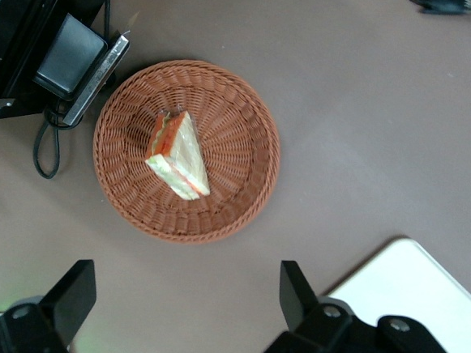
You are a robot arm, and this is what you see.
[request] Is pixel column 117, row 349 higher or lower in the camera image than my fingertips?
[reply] In the camera image, pixel column 117, row 349 appears lower than the fingertips.
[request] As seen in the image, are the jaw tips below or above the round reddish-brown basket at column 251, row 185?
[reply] The jaw tips appear below the round reddish-brown basket at column 251, row 185 in the image.
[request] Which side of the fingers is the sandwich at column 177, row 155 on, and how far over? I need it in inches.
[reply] Looks like 1.4 inches left.
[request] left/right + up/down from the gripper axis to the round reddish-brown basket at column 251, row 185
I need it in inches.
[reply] Shift 3.0 inches right and 1.7 inches down.
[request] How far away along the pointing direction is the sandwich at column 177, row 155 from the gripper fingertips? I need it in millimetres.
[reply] Around 271 millimetres to go.
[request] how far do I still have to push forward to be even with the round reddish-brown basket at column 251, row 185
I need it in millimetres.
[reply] The round reddish-brown basket at column 251, row 185: 358 millimetres.
